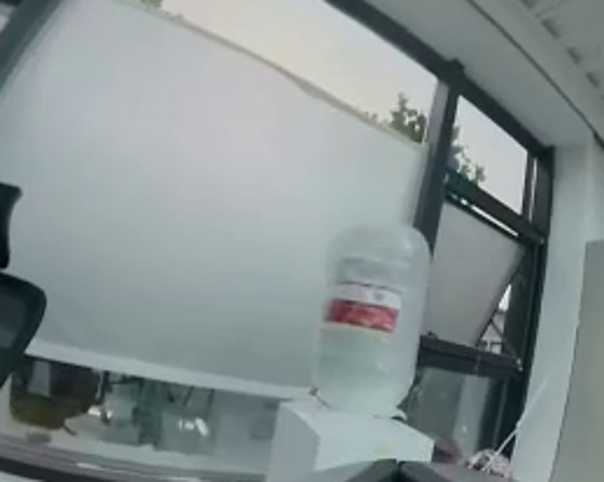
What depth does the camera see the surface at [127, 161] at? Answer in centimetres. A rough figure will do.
118 cm

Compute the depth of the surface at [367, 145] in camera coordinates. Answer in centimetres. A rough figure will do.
151 cm

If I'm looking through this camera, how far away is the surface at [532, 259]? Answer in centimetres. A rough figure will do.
178 cm

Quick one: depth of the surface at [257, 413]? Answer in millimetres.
1224 mm

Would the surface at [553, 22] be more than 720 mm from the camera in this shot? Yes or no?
yes

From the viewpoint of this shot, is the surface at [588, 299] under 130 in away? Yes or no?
yes

